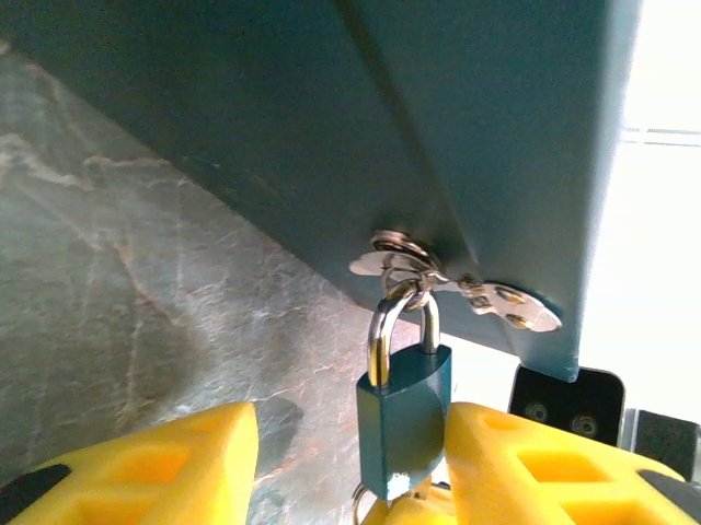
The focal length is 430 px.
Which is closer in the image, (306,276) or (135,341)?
(135,341)

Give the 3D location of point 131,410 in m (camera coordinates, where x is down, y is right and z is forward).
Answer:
(0.031, -0.045, 0.090)

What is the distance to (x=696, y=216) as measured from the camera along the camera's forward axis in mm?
653

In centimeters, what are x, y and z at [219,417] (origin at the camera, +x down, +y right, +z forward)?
(2.9, -2.4, 8.2)

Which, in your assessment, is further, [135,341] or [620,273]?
[620,273]

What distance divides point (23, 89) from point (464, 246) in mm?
70

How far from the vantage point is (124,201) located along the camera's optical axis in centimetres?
7.8

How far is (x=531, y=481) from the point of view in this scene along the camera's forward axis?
0.060 meters

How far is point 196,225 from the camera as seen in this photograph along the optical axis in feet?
0.304

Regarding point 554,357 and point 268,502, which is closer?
point 554,357

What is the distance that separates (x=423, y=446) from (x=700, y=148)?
0.817m

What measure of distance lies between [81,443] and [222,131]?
66 millimetres

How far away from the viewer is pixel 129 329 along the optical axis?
3.35 inches

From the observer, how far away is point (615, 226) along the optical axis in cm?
70.1

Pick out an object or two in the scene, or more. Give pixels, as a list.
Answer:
- tin [329, 131]

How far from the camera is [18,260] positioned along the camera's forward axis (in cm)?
6.6

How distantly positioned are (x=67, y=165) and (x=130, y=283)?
2.4 centimetres

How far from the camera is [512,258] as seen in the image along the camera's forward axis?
0.067 meters
